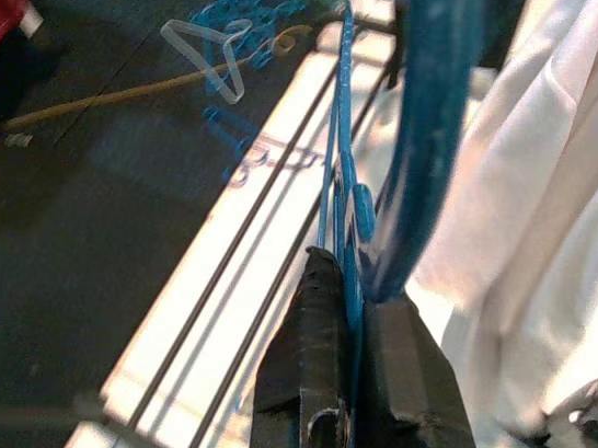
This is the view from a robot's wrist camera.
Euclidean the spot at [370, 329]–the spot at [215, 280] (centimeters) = 87.2
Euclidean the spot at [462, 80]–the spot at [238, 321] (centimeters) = 86.9
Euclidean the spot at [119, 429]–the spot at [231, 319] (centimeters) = 28.2
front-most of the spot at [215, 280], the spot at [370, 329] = spot at [370, 329]
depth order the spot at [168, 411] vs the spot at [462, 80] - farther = spot at [168, 411]
